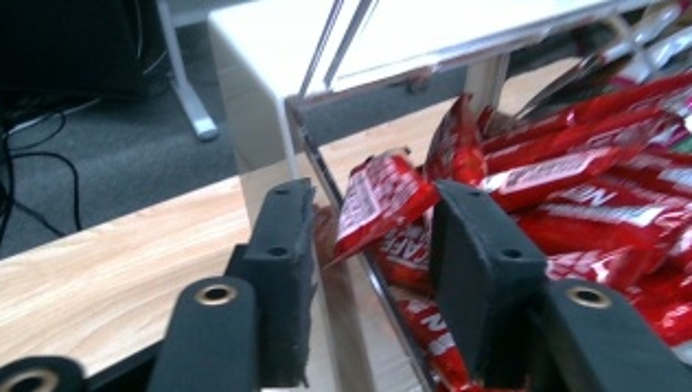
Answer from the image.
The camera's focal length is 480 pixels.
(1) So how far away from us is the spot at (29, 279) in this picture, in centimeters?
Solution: 38.3 cm
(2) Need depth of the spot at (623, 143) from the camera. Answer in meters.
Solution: 0.145 m
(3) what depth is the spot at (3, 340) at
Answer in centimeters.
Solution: 34.1 cm
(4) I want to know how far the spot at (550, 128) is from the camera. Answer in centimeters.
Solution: 16.4 cm
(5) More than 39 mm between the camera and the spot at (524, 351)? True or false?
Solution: True
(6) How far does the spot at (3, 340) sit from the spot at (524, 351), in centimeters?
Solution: 39.7 cm
